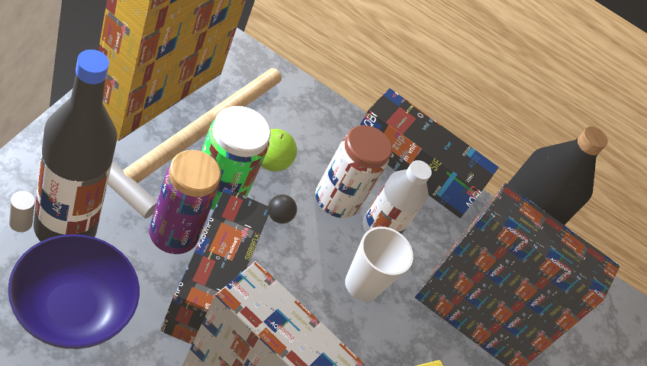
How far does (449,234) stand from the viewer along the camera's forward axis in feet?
4.17

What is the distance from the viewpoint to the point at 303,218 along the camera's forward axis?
120.5 cm

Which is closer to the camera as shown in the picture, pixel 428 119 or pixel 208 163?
pixel 208 163

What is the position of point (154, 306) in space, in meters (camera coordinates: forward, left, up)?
(1.058, 0.204, -0.148)

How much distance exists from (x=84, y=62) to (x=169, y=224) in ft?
0.88

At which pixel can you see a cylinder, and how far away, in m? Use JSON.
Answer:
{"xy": [21, 211], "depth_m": 1.023}

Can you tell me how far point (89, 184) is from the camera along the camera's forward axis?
961 mm

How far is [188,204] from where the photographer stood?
1.01 metres

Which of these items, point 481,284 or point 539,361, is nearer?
point 481,284

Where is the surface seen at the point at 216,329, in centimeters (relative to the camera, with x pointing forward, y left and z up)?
(87.5, 10.7, -14.6)

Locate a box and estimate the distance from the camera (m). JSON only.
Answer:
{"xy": [215, 261], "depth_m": 1.013}

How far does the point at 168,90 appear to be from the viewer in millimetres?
1196

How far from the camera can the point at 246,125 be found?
3.566 feet

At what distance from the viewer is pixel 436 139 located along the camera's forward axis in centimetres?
127.5

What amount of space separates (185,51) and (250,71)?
194mm

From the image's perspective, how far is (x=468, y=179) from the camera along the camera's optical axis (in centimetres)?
125.0

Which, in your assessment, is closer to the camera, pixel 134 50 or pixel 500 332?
pixel 134 50

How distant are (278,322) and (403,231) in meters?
0.40

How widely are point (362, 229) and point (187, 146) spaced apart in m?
0.27
